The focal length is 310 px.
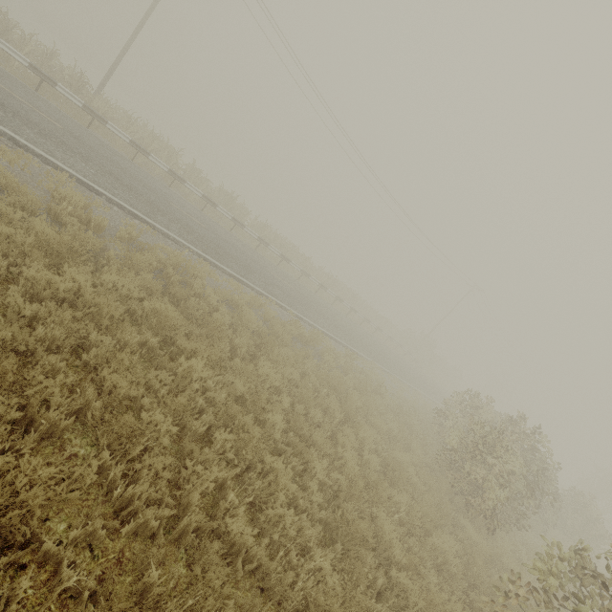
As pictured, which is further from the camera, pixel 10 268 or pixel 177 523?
pixel 10 268

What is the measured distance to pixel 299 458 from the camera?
568cm

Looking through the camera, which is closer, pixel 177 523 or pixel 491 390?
pixel 177 523

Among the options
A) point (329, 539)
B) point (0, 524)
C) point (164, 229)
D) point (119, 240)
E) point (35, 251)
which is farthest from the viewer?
point (164, 229)

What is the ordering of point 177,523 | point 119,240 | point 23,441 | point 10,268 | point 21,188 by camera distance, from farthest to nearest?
1. point 119,240
2. point 21,188
3. point 10,268
4. point 177,523
5. point 23,441

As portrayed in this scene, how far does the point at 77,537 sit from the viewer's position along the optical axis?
282 cm

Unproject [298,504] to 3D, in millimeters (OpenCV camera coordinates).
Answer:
(-115, 3176, 4898)

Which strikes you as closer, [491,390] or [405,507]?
[405,507]

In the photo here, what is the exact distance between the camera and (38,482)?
8.44 ft

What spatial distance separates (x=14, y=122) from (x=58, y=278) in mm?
7521

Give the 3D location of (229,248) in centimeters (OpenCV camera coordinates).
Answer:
(-361, -271, 1434)

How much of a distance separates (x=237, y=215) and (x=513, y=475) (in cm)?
2010

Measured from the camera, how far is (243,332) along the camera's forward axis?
27.1 feet

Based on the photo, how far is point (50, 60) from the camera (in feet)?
47.8

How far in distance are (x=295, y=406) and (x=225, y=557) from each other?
4.49 metres

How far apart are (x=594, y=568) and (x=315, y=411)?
5.69 m

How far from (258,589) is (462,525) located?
24.0 feet

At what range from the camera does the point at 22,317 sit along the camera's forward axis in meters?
4.01

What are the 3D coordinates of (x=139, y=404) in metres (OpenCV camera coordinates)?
(-2.38, 1.41, 4.37)

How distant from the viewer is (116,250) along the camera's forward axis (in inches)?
288

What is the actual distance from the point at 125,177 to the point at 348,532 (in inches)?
518

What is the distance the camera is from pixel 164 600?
2.94 meters
